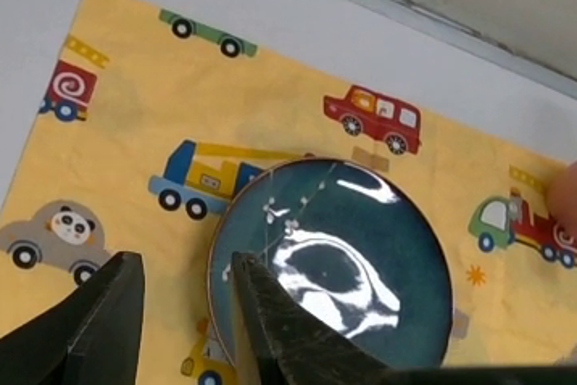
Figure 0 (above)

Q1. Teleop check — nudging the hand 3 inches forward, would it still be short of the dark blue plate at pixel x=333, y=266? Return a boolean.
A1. true

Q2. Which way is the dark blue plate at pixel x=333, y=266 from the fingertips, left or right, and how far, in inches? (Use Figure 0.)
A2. right: 4.3 inches

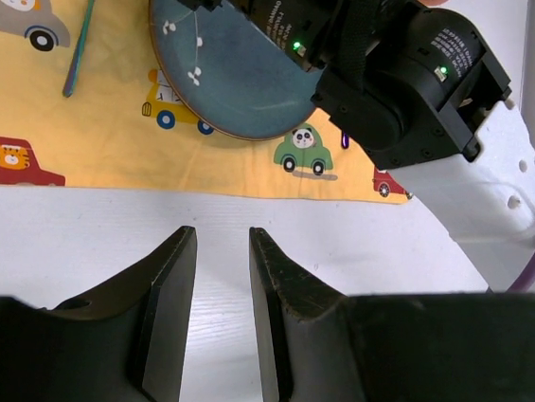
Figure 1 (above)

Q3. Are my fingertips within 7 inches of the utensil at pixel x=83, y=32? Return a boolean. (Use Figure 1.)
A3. false

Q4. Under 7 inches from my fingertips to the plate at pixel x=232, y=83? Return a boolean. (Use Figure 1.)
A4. false

